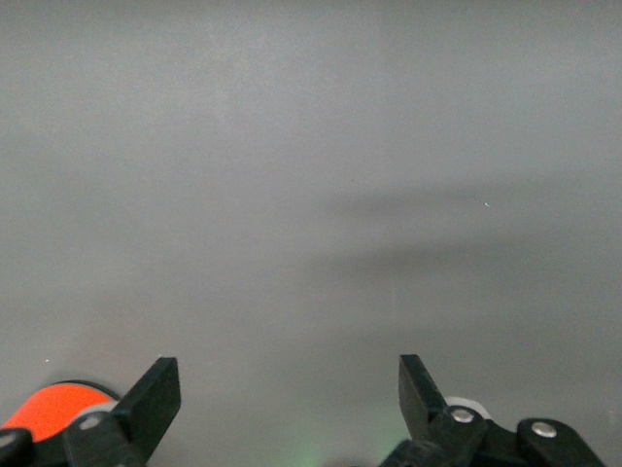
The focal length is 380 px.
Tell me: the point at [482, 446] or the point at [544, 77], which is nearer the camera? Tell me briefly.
The point at [482, 446], by the look of it.

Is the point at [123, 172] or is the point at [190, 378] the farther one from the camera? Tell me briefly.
The point at [190, 378], by depth.

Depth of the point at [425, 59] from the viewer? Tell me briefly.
Around 0.472 m.

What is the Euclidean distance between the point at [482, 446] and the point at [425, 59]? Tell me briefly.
Straight line: 0.476 m.

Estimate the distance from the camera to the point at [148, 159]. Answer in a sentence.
I'd say 0.513 m.

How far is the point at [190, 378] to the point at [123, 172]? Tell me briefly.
Roughly 0.343 m.

